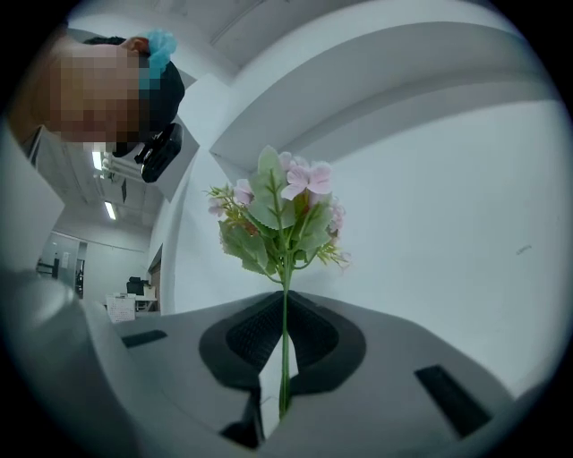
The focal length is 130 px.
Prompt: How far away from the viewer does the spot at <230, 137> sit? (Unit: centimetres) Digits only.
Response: 32

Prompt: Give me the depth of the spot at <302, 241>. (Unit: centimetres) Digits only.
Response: 11

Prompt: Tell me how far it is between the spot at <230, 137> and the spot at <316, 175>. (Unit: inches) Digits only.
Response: 14

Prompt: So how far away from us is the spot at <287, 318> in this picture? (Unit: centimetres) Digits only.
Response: 9

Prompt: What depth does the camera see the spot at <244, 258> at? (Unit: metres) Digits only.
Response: 0.12

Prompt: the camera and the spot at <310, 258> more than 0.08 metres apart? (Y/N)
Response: Y

